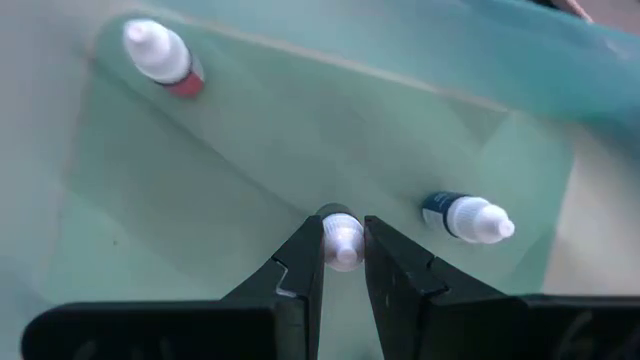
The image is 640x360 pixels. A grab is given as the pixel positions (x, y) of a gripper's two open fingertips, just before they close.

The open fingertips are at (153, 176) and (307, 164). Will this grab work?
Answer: No

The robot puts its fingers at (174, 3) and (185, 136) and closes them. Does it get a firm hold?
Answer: Yes

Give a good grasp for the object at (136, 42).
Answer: [[142, 106], [212, 34]]

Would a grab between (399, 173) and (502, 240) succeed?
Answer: Yes

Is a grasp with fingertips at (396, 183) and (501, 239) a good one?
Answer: Yes

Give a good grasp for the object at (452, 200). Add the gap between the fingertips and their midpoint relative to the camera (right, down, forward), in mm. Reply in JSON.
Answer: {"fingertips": [[416, 235], [483, 194]], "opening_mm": 37, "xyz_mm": [59, 17, 146]}

